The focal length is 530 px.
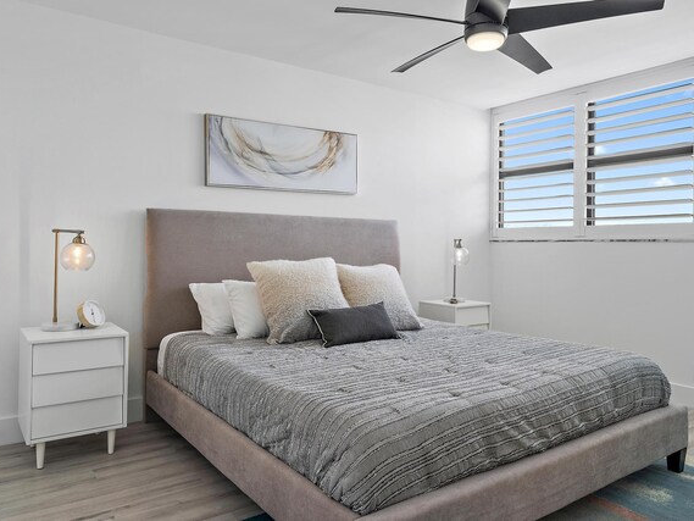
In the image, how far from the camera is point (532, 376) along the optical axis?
216cm

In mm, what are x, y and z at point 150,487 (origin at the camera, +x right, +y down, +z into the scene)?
(-885, 1023, 2372)

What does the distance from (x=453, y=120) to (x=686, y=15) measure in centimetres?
208

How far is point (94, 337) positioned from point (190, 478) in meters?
0.84

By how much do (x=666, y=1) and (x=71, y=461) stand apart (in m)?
3.90

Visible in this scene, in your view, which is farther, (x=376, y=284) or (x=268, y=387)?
(x=376, y=284)

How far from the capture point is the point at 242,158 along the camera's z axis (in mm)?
3590

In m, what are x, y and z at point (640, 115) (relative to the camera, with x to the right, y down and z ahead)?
(2.20, -1.09, 3.97)

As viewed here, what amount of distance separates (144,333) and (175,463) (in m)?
0.91

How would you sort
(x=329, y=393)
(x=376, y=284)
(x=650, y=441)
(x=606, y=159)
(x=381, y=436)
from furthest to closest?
(x=606, y=159), (x=376, y=284), (x=650, y=441), (x=329, y=393), (x=381, y=436)

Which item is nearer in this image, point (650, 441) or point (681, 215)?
point (650, 441)

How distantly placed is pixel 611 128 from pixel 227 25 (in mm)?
2949

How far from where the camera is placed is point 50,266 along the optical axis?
9.84 ft

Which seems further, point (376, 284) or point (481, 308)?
point (481, 308)

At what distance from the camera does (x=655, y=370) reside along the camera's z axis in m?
2.54

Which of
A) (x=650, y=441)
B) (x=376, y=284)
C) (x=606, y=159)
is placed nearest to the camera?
(x=650, y=441)

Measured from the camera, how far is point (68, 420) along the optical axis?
8.47 feet

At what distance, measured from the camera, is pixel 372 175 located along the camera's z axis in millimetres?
4310

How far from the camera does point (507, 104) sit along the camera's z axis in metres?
4.89

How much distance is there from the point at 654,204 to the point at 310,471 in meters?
3.40

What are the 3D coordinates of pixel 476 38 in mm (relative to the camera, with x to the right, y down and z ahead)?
(585, -1004, 2391)

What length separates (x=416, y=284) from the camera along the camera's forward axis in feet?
15.2

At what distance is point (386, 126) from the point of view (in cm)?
438
